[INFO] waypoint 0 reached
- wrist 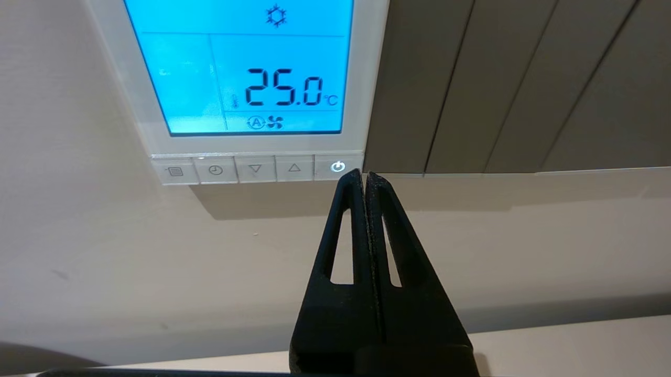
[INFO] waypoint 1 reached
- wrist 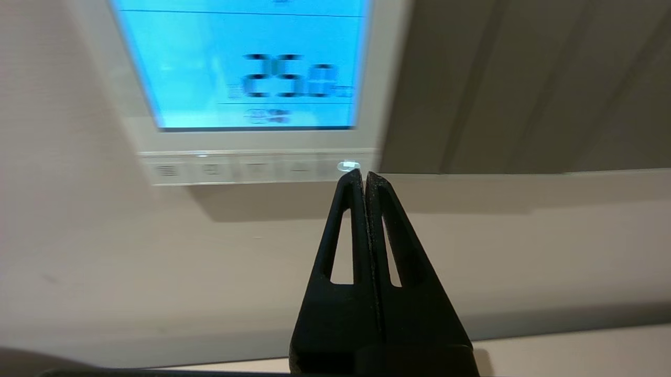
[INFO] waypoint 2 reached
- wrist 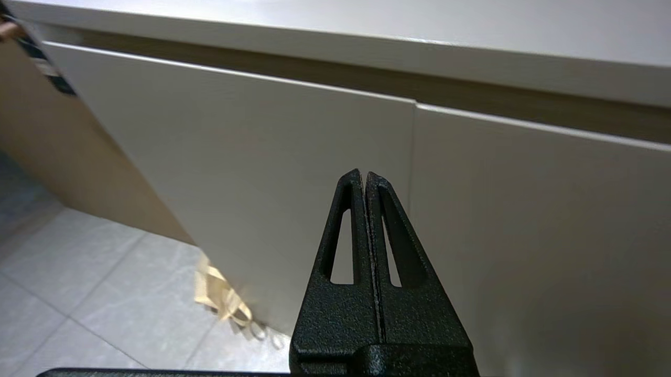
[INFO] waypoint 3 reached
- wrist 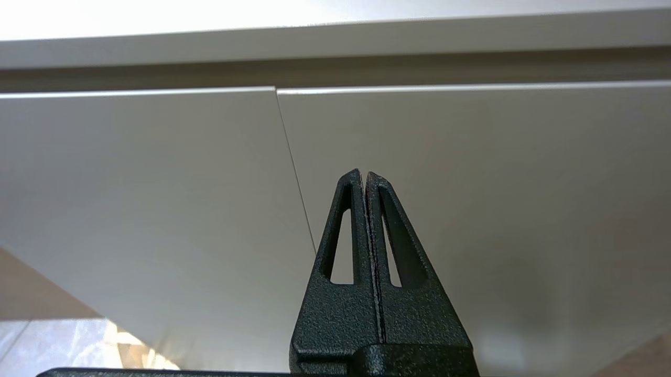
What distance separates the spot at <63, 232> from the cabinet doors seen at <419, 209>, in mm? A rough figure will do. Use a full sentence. A string stretched from the spot at <63, 232> to the cabinet doors seen at <419, 209> would measure 496 mm.
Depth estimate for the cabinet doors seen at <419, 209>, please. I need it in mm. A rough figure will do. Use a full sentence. The cabinet doors seen at <419, 209> lie at roughly 369 mm from the camera.
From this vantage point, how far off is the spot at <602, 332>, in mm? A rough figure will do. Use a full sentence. The depth at the spot at <602, 332> is 547 mm.
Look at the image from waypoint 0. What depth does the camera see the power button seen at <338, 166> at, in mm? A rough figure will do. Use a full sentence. Measured from the camera, the power button seen at <338, 166> is 145 mm away.
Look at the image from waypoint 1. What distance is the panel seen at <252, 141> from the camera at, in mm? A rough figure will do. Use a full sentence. The distance from the camera to the panel seen at <252, 141> is 119 mm.
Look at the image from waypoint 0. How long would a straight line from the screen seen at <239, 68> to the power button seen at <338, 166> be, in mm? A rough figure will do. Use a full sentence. From the screen seen at <239, 68> to the power button seen at <338, 166> it is 56 mm.
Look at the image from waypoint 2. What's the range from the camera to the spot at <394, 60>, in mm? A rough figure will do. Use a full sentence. In camera coordinates, the spot at <394, 60> has a depth of 253 mm.
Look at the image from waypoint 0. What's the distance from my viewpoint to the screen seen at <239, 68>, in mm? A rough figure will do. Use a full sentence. From the lens, the screen seen at <239, 68> is about 111 mm away.
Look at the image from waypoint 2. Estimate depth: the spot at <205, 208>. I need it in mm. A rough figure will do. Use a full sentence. From the lens, the spot at <205, 208> is about 633 mm away.
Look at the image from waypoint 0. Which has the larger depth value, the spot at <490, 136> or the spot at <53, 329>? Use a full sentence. Of the spot at <490, 136> and the spot at <53, 329>, the one sitting further away is the spot at <53, 329>.
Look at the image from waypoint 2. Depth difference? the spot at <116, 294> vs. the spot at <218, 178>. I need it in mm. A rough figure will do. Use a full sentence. The camera's distance to the spot at <116, 294> is greater than its distance to the spot at <218, 178> by 763 mm.
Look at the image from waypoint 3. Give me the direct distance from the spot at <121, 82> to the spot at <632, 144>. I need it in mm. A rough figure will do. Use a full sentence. Measured point to point, the spot at <121, 82> and the spot at <632, 144> are 442 mm apart.
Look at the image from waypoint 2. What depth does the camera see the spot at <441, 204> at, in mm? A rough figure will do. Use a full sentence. Relative to the camera, the spot at <441, 204> sits at a depth of 342 mm.
